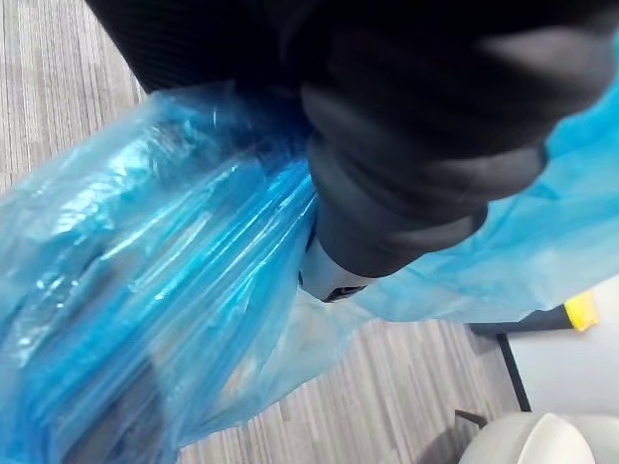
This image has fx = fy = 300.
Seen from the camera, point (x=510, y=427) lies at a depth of 878 millimeters.
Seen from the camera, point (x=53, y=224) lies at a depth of 87 millimeters.
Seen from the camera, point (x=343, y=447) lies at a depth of 804 millimeters.
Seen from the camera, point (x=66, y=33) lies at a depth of 647 millimeters.
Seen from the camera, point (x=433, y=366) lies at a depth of 1155 millimeters.
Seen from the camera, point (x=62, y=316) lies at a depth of 93 millimeters.
